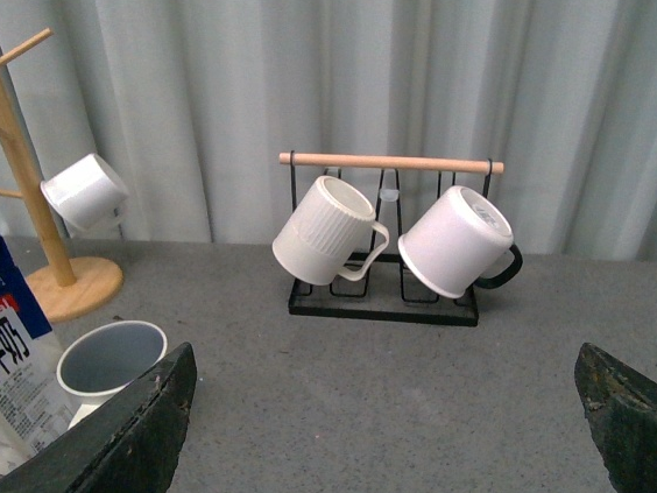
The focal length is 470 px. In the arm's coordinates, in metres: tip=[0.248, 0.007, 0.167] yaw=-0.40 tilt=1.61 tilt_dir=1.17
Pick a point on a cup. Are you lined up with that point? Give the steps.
Cup: at (331, 222)
Going straight down, the gripper lands: below the image
Offset right in the image ≈ -0.018 m
Offset up in the image ≈ 0.353 m
Image right, in the arm's axes = (cos(yaw), sin(yaw)) = (cos(-0.40), sin(-0.40)) = (0.921, -0.389)
Image up, in the arm's axes = (-sin(yaw), cos(yaw)) = (0.389, 0.921)
Move = offset right × image right + offset up × image up = -0.018 × (0.921, -0.389) + 0.353 × (0.389, 0.921) = (0.121, 0.332) m
New position = tip + move = (0.248, 0.007) + (0.121, 0.332) = (0.369, 0.339) m
Length of the move = √(0.121² + 0.332²) = 0.353 m
Lined up (within 0.02 m)? 0.353 ≥ 0.02, so no
